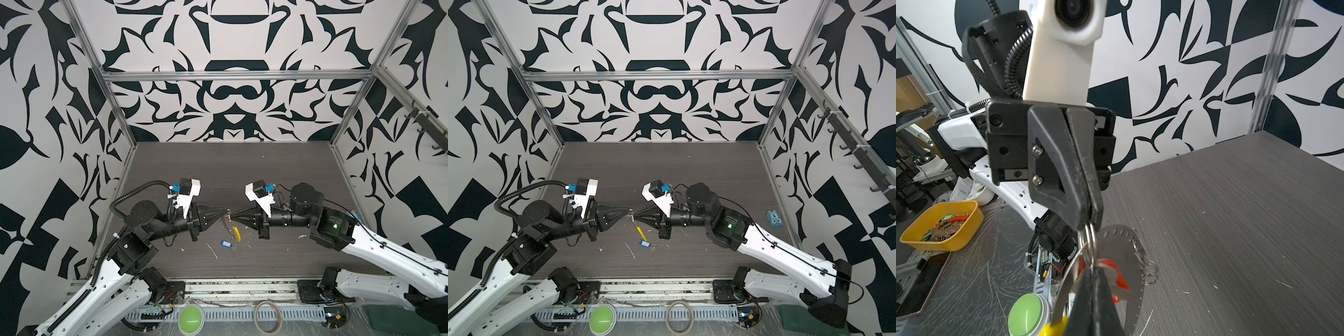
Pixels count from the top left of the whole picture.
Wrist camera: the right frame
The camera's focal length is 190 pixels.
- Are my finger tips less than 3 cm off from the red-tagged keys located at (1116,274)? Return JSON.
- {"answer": true}
